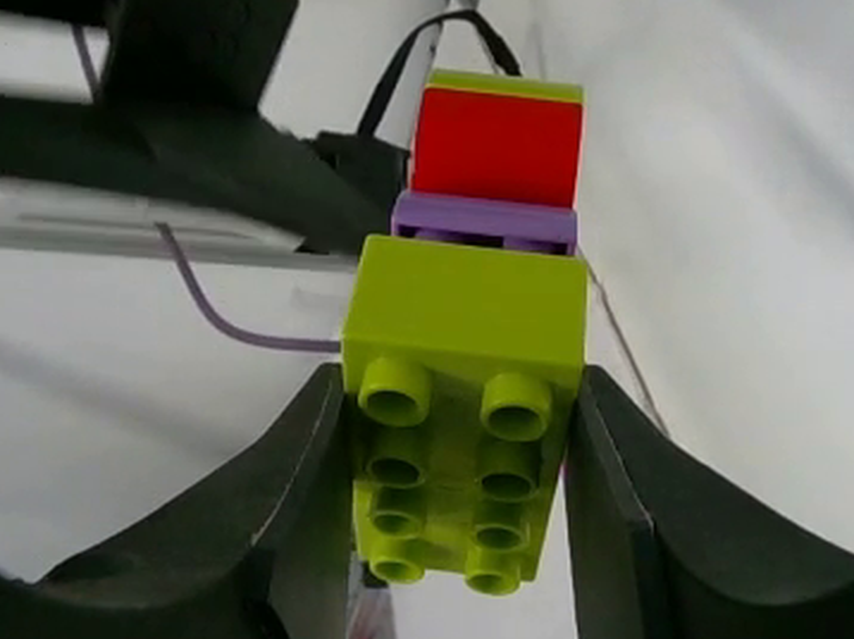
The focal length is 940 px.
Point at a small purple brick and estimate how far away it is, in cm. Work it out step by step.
Location: (506, 225)
Edge pixels: (395, 213), (575, 233)
Apparent span = √((575 − 395)² + (233 − 213)²) = 181 px
Physical span ≈ 3.1 cm
Depth = focal length × physical span / apparent span = 940 × 3.1 / 181 = 16.1 cm
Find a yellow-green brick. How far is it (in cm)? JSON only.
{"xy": [466, 337], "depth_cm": 12.1}
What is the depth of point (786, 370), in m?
0.394
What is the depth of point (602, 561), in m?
0.104
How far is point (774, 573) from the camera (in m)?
0.068
